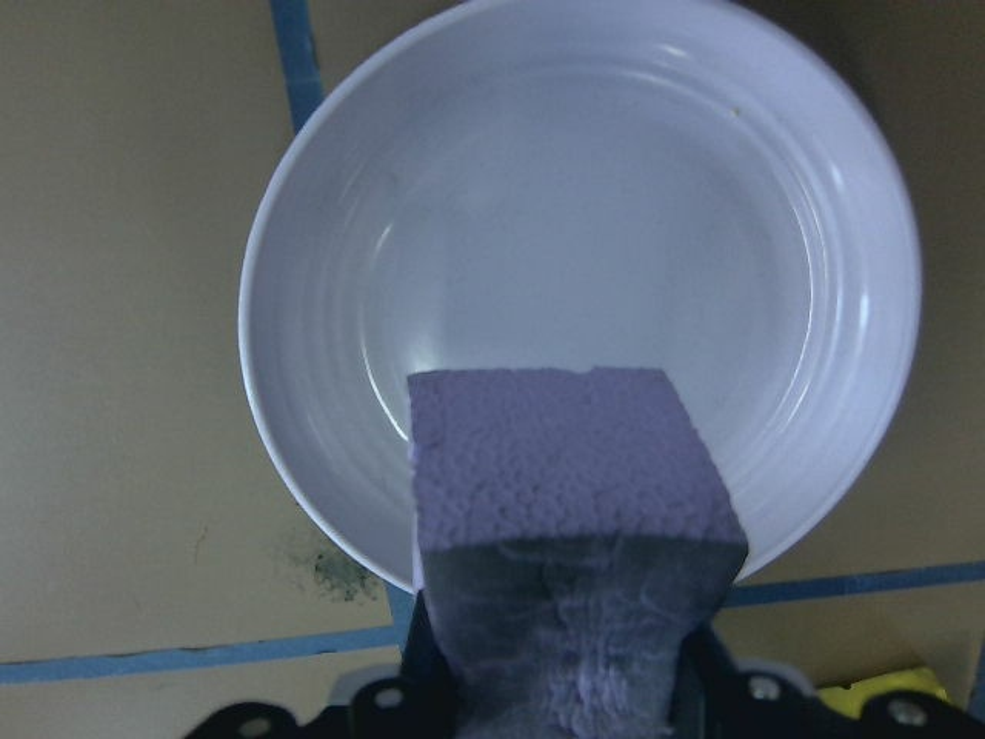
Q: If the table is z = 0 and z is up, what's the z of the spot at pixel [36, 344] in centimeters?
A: 0.0
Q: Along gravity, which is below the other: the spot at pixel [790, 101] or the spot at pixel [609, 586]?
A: spot at pixel [790, 101]
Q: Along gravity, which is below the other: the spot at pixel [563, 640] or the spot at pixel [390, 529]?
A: spot at pixel [390, 529]
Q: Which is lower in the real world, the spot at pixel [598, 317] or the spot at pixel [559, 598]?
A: spot at pixel [598, 317]
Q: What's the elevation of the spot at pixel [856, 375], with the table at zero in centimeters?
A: 1.8
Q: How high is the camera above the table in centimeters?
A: 22.1
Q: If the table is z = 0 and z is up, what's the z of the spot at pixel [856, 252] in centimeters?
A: 1.5
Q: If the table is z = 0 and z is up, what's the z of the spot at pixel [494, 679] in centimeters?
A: 12.3
